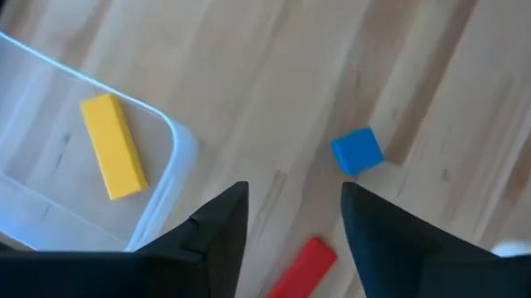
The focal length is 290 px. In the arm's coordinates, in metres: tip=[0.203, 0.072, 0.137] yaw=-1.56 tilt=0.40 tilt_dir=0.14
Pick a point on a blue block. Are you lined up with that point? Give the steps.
Blue block: at (358, 153)
Going straight down, the gripper lands at: (294, 175)
Error right in the image ≈ 0.052 m
Error up in the image ≈ 0.020 m
Image right, in the arm's axes = (cos(yaw), sin(yaw)) = (cos(-1.56), sin(-1.56)) = (0.011, -1.000)
Image up, in the arm's axes = (-sin(yaw), cos(yaw)) = (1.000, 0.011)
Move = error right × image right + error up × image up = 0.052 × (0.011, -1.000) + 0.020 × (1.000, 0.011) = (0.021, -0.052) m
New position = tip + move = (0.203, 0.072) + (0.021, -0.052) = (0.224, 0.020) m
Length of the move = √(0.021² + (-0.052)²) = 0.056 m
Lined up (within 0.02 m)? 0.056 ≥ 0.02, so no
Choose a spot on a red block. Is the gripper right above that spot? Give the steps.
Red block: at (298, 283)
Going straight down, the gripper lands at: (294, 175)
Error right in the image ≈ 0.003 m
Error up in the image ≈ -0.096 m
Image right, in the arm's axes = (cos(yaw), sin(yaw)) = (cos(-1.56), sin(-1.56)) = (0.011, -1.000)
Image up, in the arm's axes = (-sin(yaw), cos(yaw)) = (1.000, 0.011)
Move = error right × image right + error up × image up = 0.003 × (0.011, -1.000) + (-0.096) × (1.000, 0.011) = (-0.096, -0.004) m
New position = tip + move = (0.203, 0.072) + (-0.096, -0.004) = (0.107, 0.068) m
Length of the move = √((-0.096)² + (-0.004)²) = 0.096 m
Lined up (within 0.02 m)? 0.096 ≥ 0.02, so no
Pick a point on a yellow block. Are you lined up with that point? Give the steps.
Yellow block: at (104, 119)
Going straight down, the gripper lands at: (294, 175)
Error right in the image ≈ -0.165 m
Error up in the image ≈ 0.051 m
Image right, in the arm's axes = (cos(yaw), sin(yaw)) = (cos(-1.56), sin(-1.56)) = (0.011, -1.000)
Image up, in the arm's axes = (-sin(yaw), cos(yaw)) = (1.000, 0.011)
Move = error right × image right + error up × image up = -0.165 × (0.011, -1.000) + 0.051 × (1.000, 0.011) = (0.049, 0.166) m
New position = tip + move = (0.203, 0.072) + (0.049, 0.166) = (0.252, 0.238) m
Length of the move = √(0.049² + 0.166²) = 0.173 m
Lined up (within 0.02 m)? 0.173 ≥ 0.02, so no
